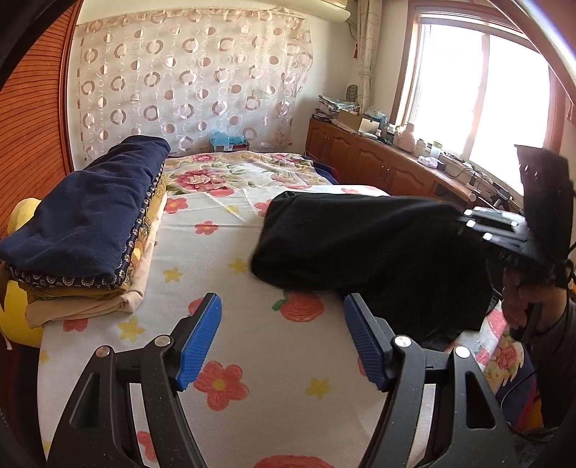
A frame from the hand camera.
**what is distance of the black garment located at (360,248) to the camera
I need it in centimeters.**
Roughly 20.5cm from the viewpoint.

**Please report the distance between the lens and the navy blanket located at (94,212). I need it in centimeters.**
Close to 15.7cm.

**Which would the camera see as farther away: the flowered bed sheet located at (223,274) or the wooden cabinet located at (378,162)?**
The wooden cabinet, by depth.

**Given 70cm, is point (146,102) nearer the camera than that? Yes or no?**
No.

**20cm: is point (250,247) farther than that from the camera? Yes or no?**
Yes.

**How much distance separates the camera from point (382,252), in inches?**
Maybe 7.6in.

